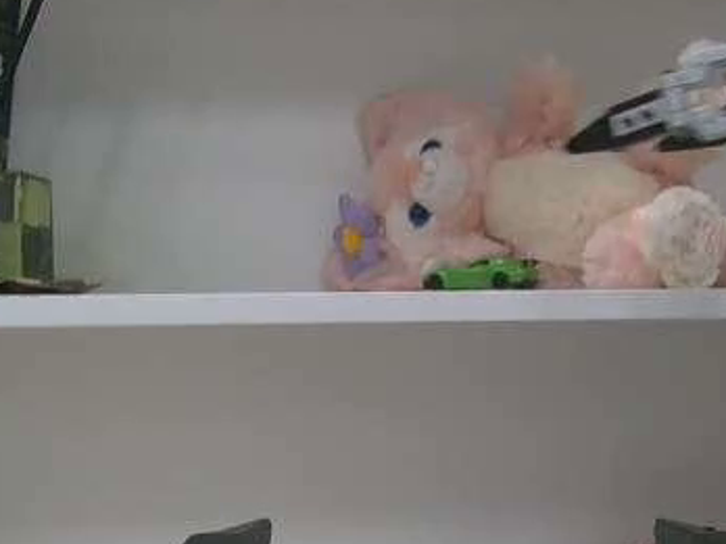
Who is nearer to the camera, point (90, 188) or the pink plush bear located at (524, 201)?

The pink plush bear located at (524, 201).

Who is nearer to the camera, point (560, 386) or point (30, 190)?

Point (30, 190).

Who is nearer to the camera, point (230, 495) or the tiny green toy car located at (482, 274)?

The tiny green toy car located at (482, 274).

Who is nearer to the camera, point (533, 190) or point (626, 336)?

Point (533, 190).

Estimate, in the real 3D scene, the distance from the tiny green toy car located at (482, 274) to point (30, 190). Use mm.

Approx. 328mm.

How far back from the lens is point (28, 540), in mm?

Approx. 719mm.

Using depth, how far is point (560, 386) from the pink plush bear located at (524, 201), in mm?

Approx. 197mm.

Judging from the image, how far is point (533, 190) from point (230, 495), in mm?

Approx. 370mm.

